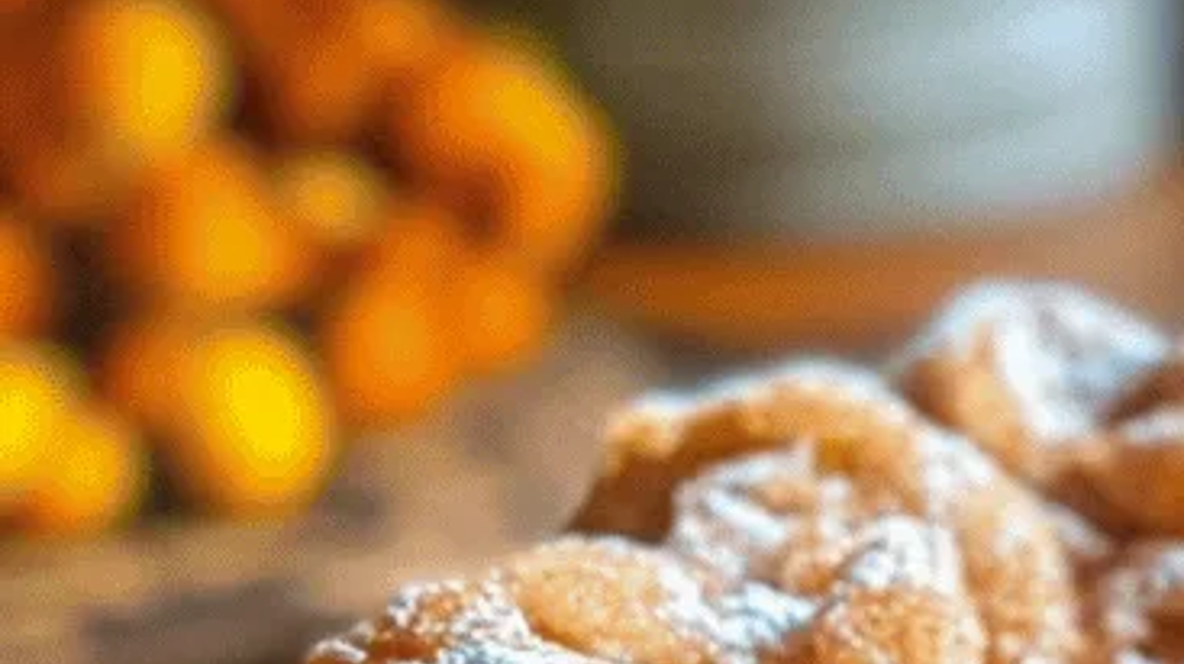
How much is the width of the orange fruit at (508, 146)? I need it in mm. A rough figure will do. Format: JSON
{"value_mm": 29}
